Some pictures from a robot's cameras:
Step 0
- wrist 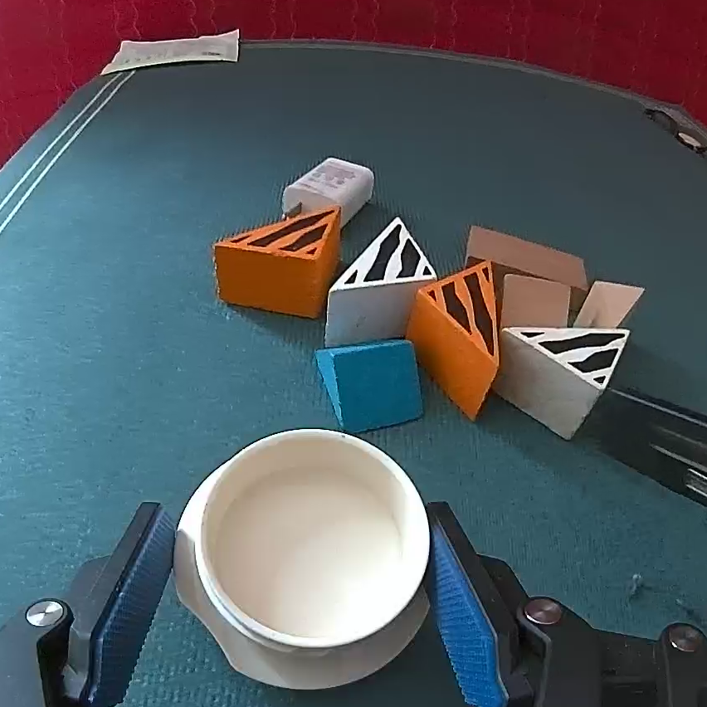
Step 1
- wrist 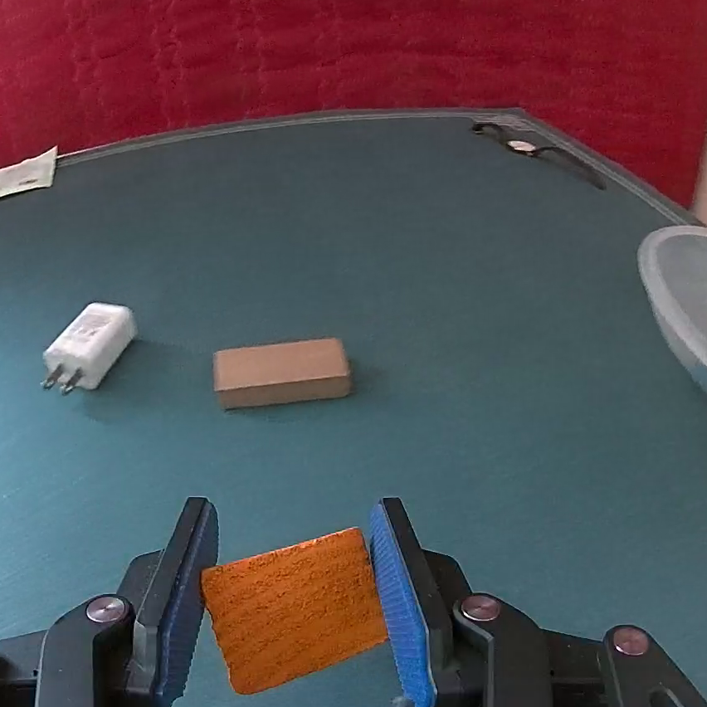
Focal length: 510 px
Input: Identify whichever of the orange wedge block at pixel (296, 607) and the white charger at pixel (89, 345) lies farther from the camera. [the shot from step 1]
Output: From the camera's viewpoint, the farther of the orange wedge block at pixel (296, 607) and the white charger at pixel (89, 345) is the white charger.
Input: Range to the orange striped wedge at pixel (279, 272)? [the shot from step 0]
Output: The orange striped wedge at pixel (279, 272) appears at a camera distance of 18.9 cm.
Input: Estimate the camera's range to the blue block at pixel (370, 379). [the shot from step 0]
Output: From where the picture was taken, the blue block at pixel (370, 379) is about 16.7 cm away.
